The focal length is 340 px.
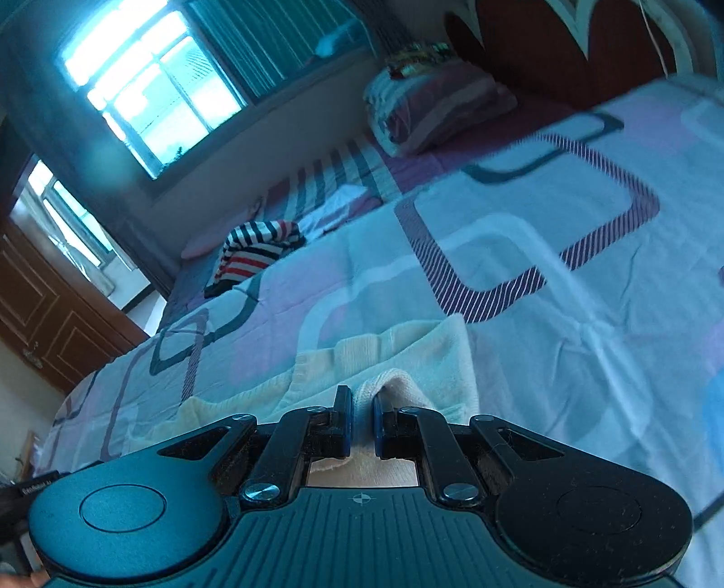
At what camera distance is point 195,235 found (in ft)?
5.87

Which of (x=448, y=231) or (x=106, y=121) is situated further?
(x=106, y=121)

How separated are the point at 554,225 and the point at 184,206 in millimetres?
2057

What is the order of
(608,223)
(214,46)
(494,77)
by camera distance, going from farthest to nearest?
(214,46), (494,77), (608,223)

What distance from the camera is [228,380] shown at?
0.36m

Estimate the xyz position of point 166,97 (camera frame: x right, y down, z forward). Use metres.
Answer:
(-1.705, -1.877, 2.139)

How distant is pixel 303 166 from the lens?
1.76m

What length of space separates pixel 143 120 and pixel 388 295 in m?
3.20

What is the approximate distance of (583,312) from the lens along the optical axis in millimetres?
204

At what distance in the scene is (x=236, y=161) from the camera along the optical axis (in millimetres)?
1689

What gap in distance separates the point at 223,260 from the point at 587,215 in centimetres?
94.4

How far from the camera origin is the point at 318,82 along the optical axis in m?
1.49

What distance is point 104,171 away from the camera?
1514 mm

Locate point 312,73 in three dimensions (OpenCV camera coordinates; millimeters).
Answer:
(-263, -1284, 1469)

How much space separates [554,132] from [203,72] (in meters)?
2.95

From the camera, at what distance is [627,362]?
0.539 feet

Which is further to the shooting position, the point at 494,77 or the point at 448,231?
the point at 494,77

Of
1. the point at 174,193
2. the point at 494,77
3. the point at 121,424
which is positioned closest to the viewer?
the point at 121,424

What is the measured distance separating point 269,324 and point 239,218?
145.6cm

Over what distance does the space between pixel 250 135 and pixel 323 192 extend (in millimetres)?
727

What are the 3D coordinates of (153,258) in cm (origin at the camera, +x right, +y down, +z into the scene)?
(-132.5, -34.7, 183.2)

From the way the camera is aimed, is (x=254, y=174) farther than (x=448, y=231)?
Yes

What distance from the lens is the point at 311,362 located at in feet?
0.97
